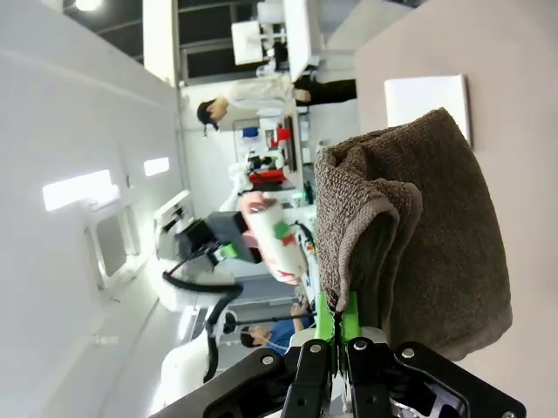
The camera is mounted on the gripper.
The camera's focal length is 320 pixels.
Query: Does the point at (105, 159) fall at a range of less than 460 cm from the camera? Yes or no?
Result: yes
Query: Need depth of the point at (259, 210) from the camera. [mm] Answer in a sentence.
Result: The point at (259, 210) appears at a camera distance of 375 mm.
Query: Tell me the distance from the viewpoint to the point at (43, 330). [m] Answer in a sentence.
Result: The distance from the camera to the point at (43, 330) is 1.570 m.
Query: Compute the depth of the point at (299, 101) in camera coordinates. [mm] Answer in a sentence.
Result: Seen from the camera, the point at (299, 101) lies at a depth of 2056 mm.
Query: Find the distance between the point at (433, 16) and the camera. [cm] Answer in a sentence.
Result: Seen from the camera, the point at (433, 16) lies at a depth of 36.7 cm.
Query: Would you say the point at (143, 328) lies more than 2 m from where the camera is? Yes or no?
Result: yes
